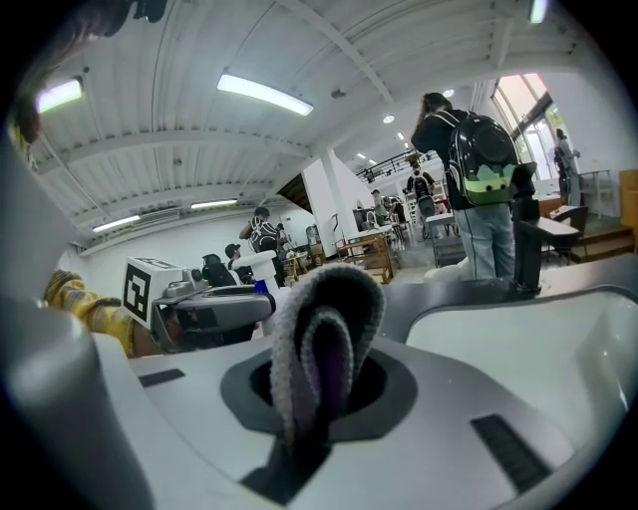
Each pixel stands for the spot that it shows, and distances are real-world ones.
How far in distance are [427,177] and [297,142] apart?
2648 millimetres

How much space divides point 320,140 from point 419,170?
204.8cm

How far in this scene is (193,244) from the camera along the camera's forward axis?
143.28 inches

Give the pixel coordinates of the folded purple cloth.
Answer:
(323,303)

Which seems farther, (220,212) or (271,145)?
(220,212)

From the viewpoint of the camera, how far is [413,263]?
2315 mm

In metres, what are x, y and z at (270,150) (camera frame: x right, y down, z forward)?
(-0.940, -1.938, 2.348)

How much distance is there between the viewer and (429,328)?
0.181 metres

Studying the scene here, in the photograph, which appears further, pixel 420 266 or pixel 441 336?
pixel 420 266

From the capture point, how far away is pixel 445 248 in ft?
6.167

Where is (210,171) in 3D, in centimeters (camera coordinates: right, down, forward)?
(-227.3, -173.9, 242.9)

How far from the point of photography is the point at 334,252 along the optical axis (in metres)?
3.724

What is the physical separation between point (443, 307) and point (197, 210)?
5.429 meters

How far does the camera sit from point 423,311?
0.730 ft

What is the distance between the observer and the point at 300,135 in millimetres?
2393

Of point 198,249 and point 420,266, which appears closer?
point 420,266

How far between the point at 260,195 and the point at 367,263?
3.790 meters

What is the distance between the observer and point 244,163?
8.824 feet
